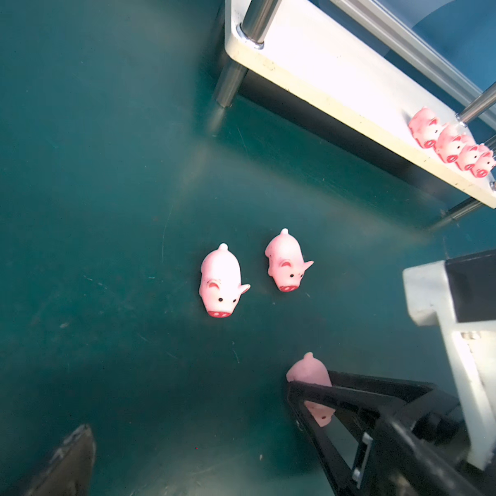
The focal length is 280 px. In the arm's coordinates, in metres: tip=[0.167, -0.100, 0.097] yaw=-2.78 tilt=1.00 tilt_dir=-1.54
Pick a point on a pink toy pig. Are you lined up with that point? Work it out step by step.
Pink toy pig: pixel (288, 267)
Where the gripper would land if it went straight down: (159, 428)
Gap right in the picture ≈ 0.092 m
Gap up in the picture ≈ 0.112 m
Picture right, in the arm's axes = (cos(yaw), sin(yaw)) = (cos(-2.78), sin(-2.78)) = (-0.935, -0.354)
Picture up, in the arm's axes = (-sin(yaw), cos(yaw)) = (0.354, -0.935)
Move = gap right × picture right + gap up × picture up = 0.092 × (-0.935, -0.354) + 0.112 × (0.354, -0.935) = (-0.046, -0.137) m
Goal = tip + move = (0.167, -0.100) + (-0.046, -0.137) = (0.121, -0.237) m
Length of the move = √((-0.046)² + (-0.137)²) = 0.145 m
Lined up (within 0.02 m)? 0.145 ≥ 0.02, so no
